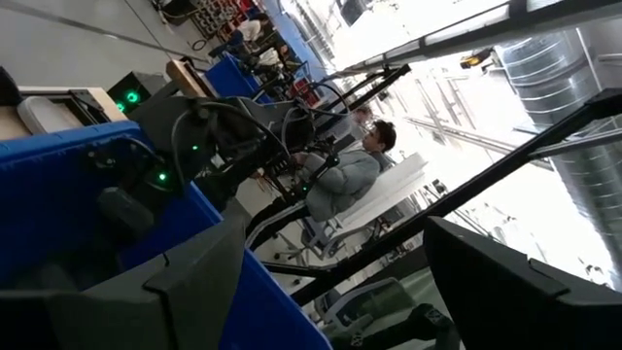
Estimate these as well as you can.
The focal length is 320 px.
Checking: how far is the point at (484, 242) from my camera right now?
Answer:
about 0.3 ft
Compare the depth of the point at (555, 259) and the point at (590, 225); which is closer to the camera?
Answer:
the point at (590, 225)
What is the depth value of the point at (330, 50)?
Answer:
about 17.0 ft
How far into the scene is the point at (472, 76), counting from the camera?
Answer:
about 10.9 ft
